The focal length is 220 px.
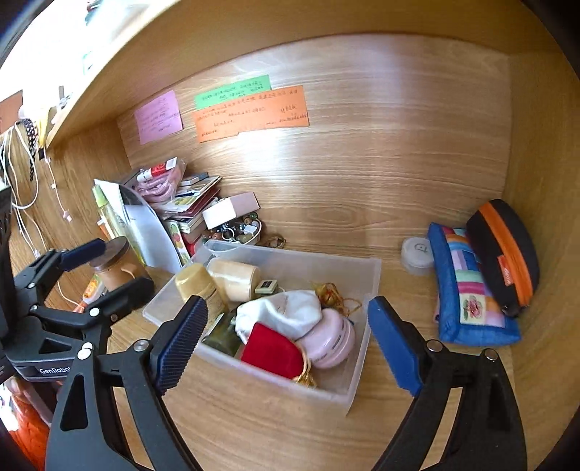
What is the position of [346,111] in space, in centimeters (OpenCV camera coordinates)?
(8.2, -18.0, 26.4)

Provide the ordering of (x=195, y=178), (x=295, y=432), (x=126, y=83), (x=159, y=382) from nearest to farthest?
1. (x=159, y=382)
2. (x=295, y=432)
3. (x=126, y=83)
4. (x=195, y=178)

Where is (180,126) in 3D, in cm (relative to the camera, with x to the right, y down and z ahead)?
(-20.4, -22.2, 35.4)

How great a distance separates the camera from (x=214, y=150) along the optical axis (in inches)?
14.54

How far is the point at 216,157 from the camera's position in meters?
0.377

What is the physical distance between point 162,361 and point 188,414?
0.215 metres

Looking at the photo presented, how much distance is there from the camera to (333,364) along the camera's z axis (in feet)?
0.626

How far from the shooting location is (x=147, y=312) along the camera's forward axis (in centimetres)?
23.6

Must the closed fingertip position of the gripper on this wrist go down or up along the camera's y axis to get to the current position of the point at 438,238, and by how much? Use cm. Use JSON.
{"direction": "up", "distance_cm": 4.1}

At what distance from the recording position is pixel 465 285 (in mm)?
193

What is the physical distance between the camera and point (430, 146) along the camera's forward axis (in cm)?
24.6

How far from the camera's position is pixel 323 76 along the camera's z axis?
241mm

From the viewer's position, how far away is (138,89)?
24.1 cm

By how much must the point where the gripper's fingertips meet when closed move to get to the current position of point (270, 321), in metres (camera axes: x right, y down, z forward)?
(-0.017, 0.044, 0.086)

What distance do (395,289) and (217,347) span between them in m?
0.250

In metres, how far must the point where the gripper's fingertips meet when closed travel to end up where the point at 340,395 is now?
0.086

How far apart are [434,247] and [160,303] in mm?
391

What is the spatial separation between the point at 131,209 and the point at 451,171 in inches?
21.83

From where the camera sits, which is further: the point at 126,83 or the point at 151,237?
the point at 151,237

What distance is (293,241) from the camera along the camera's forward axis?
42.6 centimetres

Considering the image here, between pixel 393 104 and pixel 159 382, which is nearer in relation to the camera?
pixel 159 382

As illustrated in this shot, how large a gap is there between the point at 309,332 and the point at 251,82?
0.343 m

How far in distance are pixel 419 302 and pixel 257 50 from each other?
1.407ft

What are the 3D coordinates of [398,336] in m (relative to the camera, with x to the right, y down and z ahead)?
(0.044, 0.037, 0.074)

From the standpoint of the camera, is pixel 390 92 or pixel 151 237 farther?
pixel 151 237

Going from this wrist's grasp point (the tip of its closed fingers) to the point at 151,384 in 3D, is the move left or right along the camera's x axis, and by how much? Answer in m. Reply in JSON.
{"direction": "left", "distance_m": 0.045}

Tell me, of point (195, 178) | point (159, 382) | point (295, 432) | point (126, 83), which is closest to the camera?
point (159, 382)
